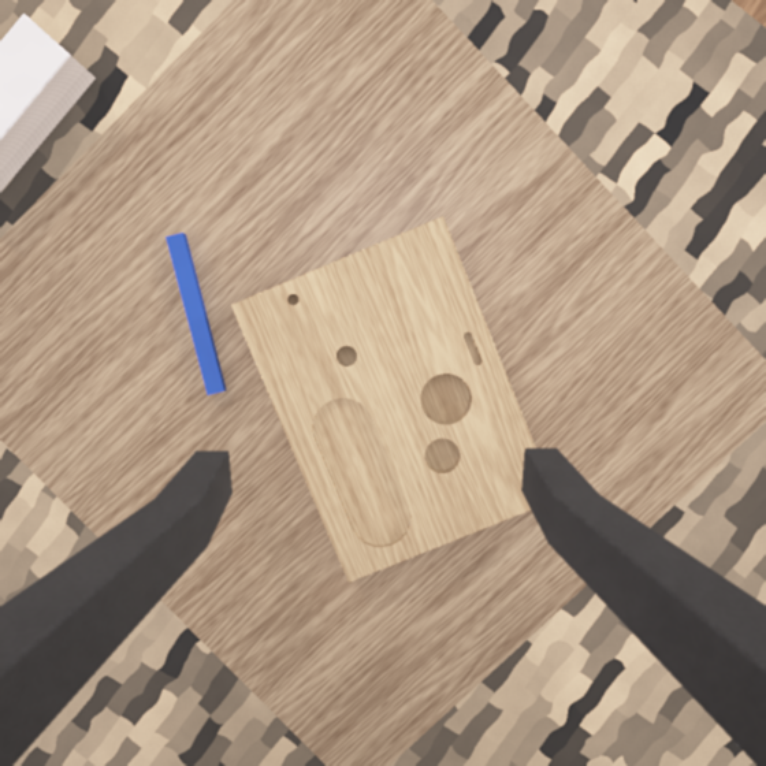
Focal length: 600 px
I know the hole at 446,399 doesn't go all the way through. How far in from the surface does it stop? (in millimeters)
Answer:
13 mm.
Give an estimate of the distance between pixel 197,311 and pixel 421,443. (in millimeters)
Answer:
160 mm.
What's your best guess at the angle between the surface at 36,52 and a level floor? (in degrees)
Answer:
0 degrees.
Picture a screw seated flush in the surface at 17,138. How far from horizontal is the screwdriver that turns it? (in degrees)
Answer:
0 degrees.
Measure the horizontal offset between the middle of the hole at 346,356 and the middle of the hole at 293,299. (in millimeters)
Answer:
46 mm.
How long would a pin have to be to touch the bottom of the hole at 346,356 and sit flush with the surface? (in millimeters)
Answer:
11 mm.
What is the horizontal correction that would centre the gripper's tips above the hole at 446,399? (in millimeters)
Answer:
37 mm.
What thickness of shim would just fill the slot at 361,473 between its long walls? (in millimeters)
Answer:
37 mm.
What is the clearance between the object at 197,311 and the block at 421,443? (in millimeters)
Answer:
21 mm.
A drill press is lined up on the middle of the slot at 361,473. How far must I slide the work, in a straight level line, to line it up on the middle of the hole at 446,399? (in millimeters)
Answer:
67 mm.
